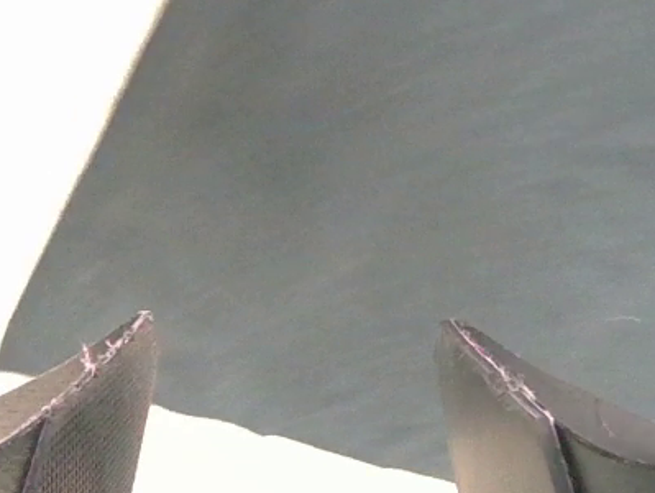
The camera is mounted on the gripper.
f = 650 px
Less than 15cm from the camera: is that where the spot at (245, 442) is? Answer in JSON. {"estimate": false}
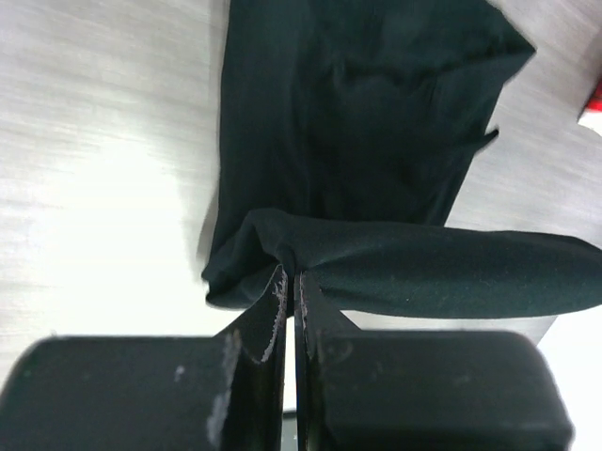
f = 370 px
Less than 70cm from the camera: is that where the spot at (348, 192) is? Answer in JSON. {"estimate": true}
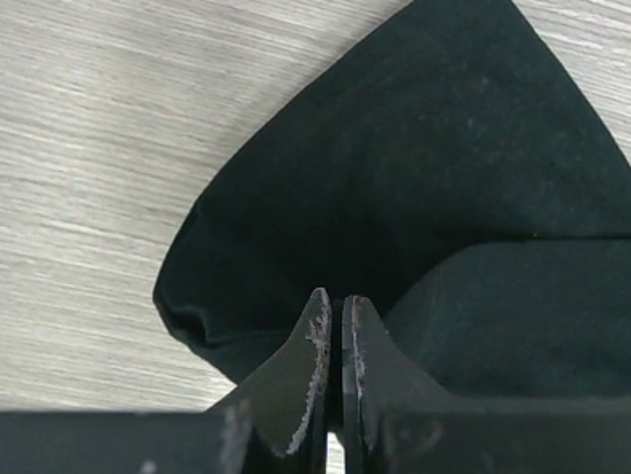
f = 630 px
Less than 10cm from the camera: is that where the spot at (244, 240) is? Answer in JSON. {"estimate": false}
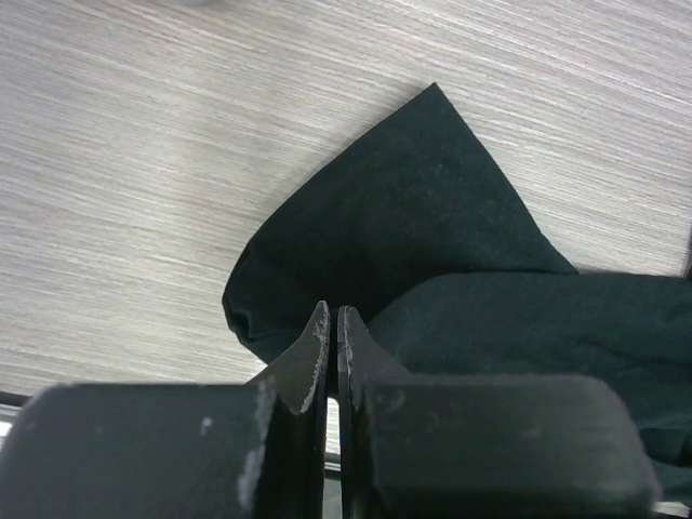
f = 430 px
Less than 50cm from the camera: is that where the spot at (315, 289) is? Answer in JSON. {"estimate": true}
